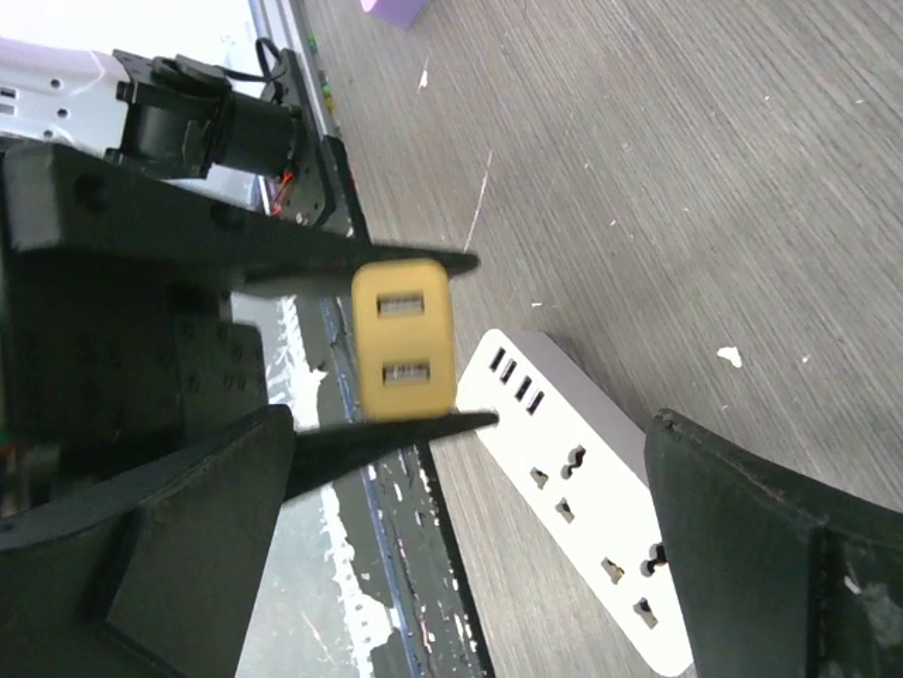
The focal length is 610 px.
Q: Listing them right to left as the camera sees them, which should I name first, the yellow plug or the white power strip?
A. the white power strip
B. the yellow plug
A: A.
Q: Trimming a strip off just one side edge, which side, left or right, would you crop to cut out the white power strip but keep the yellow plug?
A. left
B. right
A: B.
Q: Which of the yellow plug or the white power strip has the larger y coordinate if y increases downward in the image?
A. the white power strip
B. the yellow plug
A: A.
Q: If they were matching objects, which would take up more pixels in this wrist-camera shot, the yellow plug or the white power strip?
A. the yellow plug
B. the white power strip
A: A.
